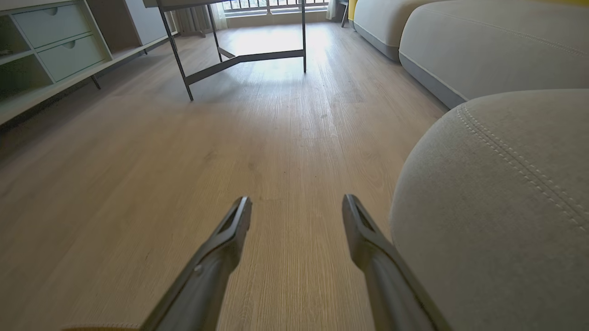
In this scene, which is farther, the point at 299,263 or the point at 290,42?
the point at 290,42

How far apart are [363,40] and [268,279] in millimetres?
1984

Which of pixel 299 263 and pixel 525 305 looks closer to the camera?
pixel 525 305

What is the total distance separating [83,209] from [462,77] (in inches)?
49.21

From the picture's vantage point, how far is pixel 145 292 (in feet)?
1.441

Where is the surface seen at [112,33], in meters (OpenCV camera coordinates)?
(-1.250, -0.908, 1.515)

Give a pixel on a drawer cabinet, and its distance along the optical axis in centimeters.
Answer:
(46, 46), 97.8 centimeters

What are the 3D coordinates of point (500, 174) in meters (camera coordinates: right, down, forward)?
(0.168, 0.008, 0.181)

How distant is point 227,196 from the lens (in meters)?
0.628

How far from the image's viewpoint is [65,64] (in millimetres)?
1071

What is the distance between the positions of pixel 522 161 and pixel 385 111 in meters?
0.798

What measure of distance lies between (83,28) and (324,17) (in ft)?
8.475

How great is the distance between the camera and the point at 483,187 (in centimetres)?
19.1

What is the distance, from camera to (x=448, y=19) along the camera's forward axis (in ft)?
2.685

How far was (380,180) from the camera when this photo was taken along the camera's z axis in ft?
2.048

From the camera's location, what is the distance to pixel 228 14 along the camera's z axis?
2.903 meters

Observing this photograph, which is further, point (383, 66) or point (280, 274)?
point (383, 66)

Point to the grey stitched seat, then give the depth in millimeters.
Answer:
[497, 207], 176 millimeters

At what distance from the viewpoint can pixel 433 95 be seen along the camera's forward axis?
986 millimetres
